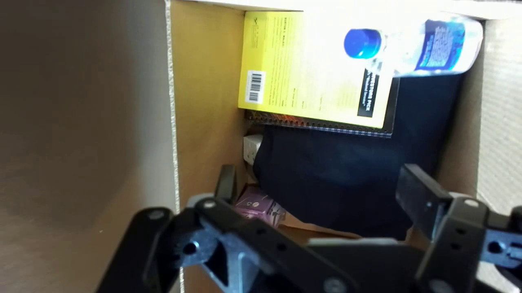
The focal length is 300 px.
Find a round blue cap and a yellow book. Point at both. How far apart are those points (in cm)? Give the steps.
Round blue cap: pixel (363, 40), depth: about 27.8 cm
Yellow book: pixel (303, 80), depth: about 41.5 cm
Gap across the image: about 3.8 cm
Depth gap = 41.5 - 27.8 = 13.7 cm
Straight-line distance = sqrt(gap across the image^2 + depth gap^2) = sqrt(3.8^2 + 13.7^2) = 14.2 cm
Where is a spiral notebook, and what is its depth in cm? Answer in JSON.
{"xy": [259, 117], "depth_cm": 47.5}
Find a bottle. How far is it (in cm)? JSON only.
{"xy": [434, 49], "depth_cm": 30.0}
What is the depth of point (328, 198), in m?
0.487
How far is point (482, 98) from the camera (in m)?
0.354
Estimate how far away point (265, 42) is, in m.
0.423
